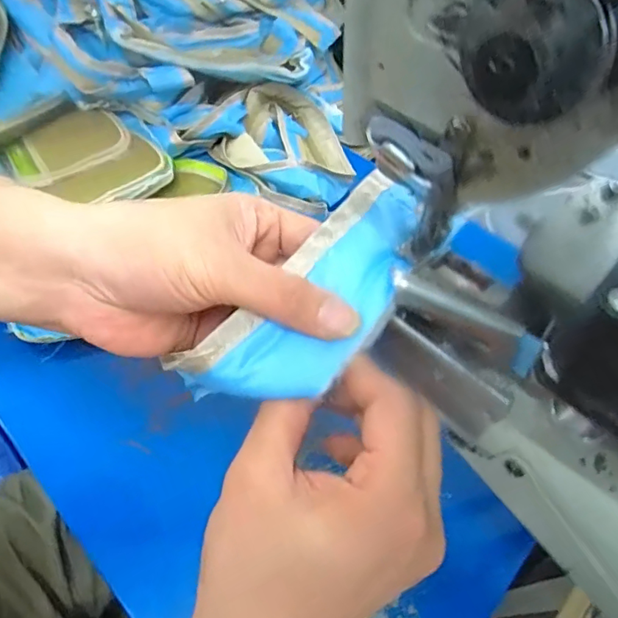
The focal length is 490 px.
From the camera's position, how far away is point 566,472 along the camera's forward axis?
0.200m

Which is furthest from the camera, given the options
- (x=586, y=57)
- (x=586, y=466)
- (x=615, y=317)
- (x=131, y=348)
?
(x=131, y=348)

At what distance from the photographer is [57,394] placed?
19.21 inches

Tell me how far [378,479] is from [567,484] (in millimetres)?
86

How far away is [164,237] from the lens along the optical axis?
0.626 feet

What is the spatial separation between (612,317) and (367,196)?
144mm

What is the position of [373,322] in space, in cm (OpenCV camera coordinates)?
(2.8, 0.6, 21.0)

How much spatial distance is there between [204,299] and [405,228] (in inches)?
4.09

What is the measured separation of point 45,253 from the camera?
7.61 inches

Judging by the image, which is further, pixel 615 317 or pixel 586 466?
pixel 586 466

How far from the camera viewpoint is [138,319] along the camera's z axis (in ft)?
0.708

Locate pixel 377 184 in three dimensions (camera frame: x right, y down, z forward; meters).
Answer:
(0.035, -0.063, 0.244)

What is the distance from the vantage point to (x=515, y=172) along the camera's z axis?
140mm

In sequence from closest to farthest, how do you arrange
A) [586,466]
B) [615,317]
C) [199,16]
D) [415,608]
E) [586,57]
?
[586,57] < [615,317] < [586,466] < [415,608] < [199,16]

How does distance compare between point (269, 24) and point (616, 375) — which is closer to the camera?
point (616, 375)

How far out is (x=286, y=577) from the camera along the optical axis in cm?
17.4

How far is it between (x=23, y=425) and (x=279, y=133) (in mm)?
458

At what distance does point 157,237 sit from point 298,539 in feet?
0.412

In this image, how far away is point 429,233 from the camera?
220mm

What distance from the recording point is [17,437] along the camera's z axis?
1.547 feet

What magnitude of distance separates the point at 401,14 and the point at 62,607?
20.80 inches

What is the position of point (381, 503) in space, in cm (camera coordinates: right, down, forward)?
(2.6, 6.9, 17.3)

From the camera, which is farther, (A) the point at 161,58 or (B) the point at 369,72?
(A) the point at 161,58
